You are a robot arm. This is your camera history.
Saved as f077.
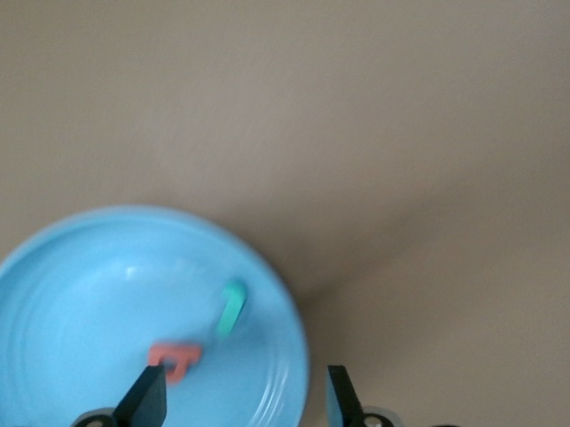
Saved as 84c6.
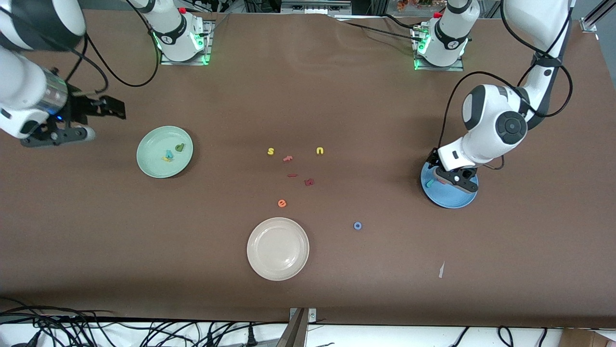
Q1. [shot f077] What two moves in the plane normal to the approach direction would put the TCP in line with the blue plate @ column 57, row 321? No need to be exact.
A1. Go 12 cm left and 0 cm up.

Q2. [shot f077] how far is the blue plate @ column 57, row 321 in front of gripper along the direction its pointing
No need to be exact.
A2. Around 7 cm to go.

